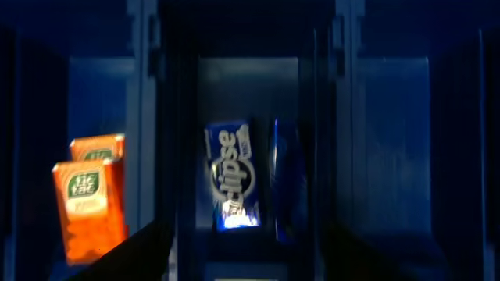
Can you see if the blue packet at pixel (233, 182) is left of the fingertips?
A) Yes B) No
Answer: A
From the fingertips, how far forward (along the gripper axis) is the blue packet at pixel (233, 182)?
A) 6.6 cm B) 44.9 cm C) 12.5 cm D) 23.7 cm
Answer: A
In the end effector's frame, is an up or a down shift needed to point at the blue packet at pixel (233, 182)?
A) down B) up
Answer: A
